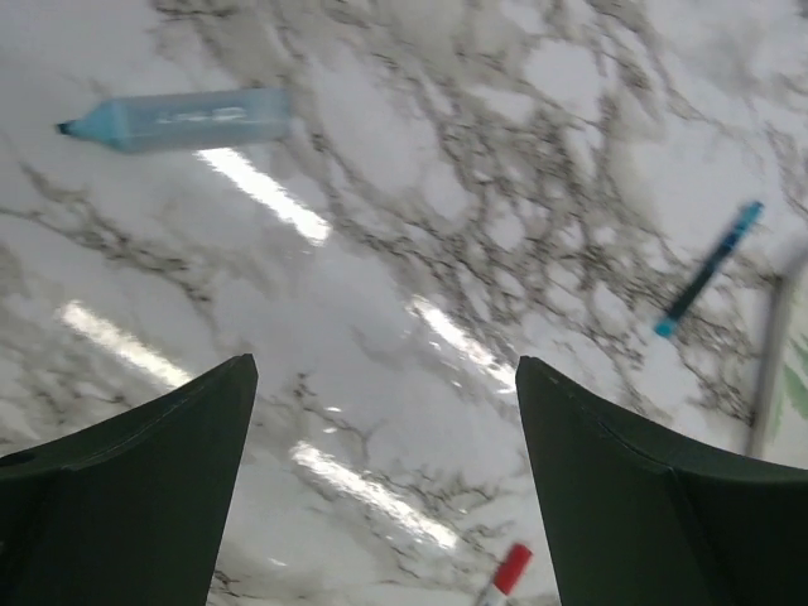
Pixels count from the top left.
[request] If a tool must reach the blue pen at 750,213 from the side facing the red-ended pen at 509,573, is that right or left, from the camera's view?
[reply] Left.
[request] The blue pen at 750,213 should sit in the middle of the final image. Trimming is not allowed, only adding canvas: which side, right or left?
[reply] Right.
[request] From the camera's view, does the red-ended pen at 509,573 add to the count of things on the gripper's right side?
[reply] Yes.
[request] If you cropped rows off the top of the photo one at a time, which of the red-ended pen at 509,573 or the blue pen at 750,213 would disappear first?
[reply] The blue pen.
